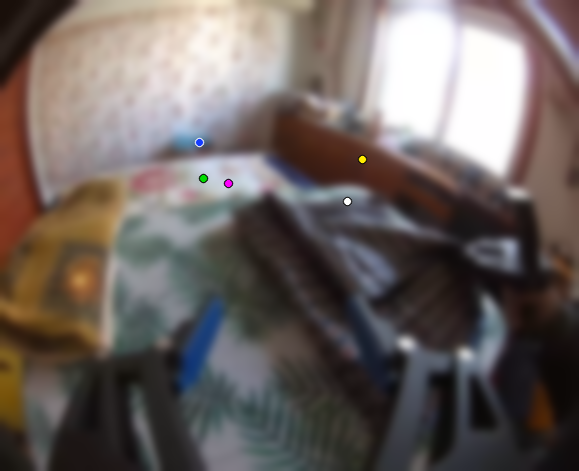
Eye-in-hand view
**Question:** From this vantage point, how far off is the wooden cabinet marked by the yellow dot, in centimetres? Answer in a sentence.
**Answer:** The wooden cabinet marked by the yellow dot lies at roughly 131 centimeters from the camera.

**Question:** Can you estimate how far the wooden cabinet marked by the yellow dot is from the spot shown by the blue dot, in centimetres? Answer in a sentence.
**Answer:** The spot shown by the blue dot and the wooden cabinet marked by the yellow dot are 126 centimeters apart.

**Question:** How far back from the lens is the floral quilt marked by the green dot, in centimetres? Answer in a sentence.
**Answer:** In this image, the depth of the floral quilt marked by the green dot is roughly 102 centimeters.

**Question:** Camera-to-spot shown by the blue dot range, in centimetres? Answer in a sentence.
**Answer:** The camera depth at the spot shown by the blue dot is 160 centimeters.

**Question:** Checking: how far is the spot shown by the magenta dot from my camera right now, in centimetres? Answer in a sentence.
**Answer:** By my estimate, the spot shown by the magenta dot is 100 centimeters from the camera.

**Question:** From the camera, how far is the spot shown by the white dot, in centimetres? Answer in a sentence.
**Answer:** The camera depth at the spot shown by the white dot is 39 centimeters.

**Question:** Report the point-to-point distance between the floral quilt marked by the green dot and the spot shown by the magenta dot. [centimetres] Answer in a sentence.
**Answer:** A straight line from the floral quilt marked by the green dot to the spot shown by the magenta dot would be 14 centimeters long.

